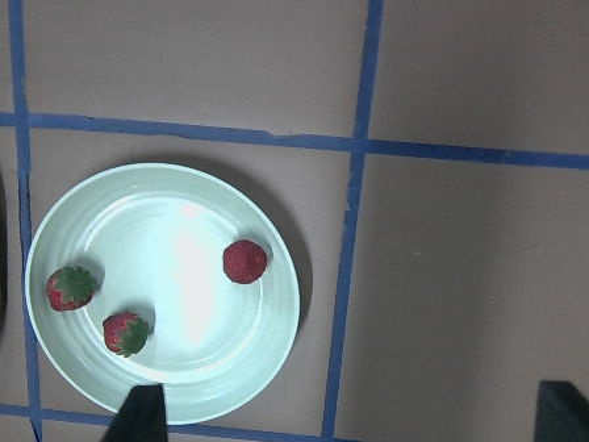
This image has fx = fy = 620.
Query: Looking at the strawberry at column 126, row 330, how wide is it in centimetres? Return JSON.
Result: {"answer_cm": 3.2}
